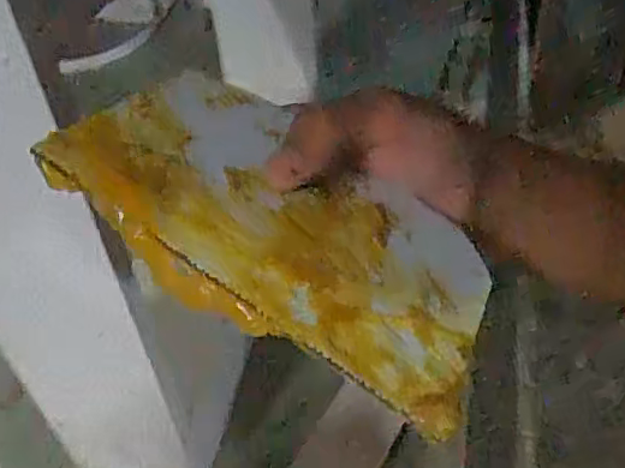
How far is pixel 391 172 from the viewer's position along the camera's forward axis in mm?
286

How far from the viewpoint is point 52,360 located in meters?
0.491

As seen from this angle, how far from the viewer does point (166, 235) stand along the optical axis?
0.206 m

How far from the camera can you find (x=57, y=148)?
0.210m

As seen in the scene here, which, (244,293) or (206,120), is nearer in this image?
(244,293)

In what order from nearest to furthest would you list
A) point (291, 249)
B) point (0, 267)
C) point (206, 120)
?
1. point (291, 249)
2. point (206, 120)
3. point (0, 267)

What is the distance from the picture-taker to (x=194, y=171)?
0.782 feet

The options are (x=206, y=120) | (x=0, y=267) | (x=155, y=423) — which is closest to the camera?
(x=206, y=120)

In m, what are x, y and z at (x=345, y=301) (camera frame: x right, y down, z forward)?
(0.011, 0.022, 0.221)

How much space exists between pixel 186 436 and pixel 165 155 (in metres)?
0.357

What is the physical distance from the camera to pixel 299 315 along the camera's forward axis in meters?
0.207

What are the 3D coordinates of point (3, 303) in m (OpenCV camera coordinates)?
(-0.212, 0.047, 0.450)

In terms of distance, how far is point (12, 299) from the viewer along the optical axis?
448 mm

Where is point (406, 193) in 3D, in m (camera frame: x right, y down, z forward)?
(0.041, -0.018, 0.295)

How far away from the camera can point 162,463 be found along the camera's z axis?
56.7cm

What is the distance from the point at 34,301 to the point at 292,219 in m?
0.284

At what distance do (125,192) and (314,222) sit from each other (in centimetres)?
6.9

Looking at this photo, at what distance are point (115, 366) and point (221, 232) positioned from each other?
31.8cm

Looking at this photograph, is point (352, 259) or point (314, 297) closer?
point (314, 297)

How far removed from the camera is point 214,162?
0.810 feet

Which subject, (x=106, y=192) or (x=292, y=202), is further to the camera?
(x=292, y=202)

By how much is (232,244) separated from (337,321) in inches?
1.64

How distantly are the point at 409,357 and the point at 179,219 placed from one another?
86 millimetres
